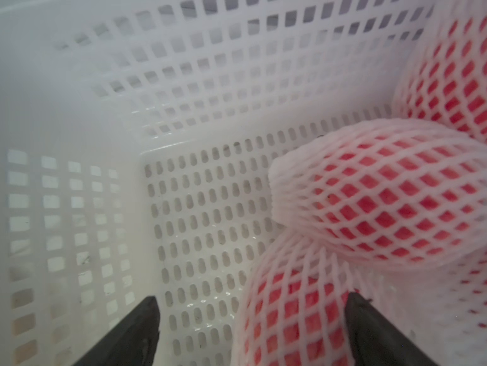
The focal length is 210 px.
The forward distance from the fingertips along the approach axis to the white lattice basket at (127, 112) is 0.077 meters.
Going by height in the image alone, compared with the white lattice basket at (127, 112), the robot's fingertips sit lower.
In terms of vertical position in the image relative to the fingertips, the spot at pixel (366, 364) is further down.
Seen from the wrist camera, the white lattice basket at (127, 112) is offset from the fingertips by 0.079 meters left.
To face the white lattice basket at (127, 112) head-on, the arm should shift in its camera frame up.
